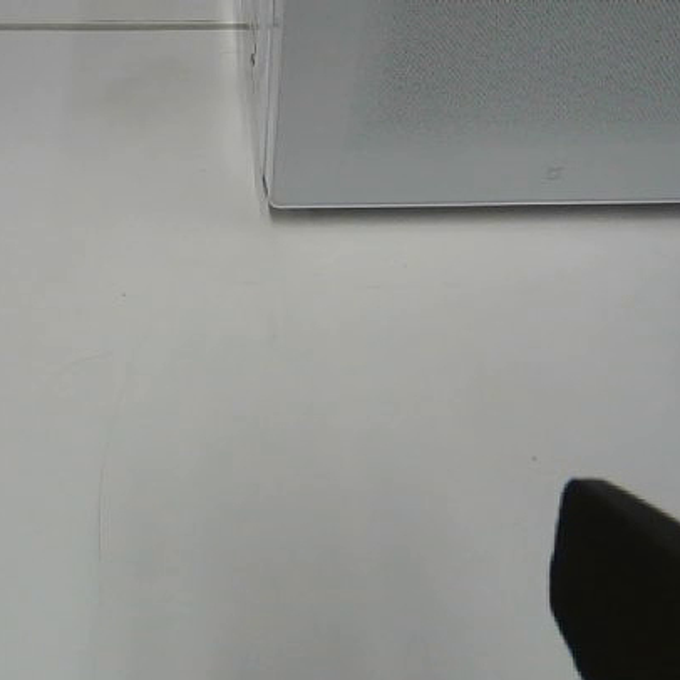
The distance separating the microwave at <501, 101> from the fingertips is 17 in.
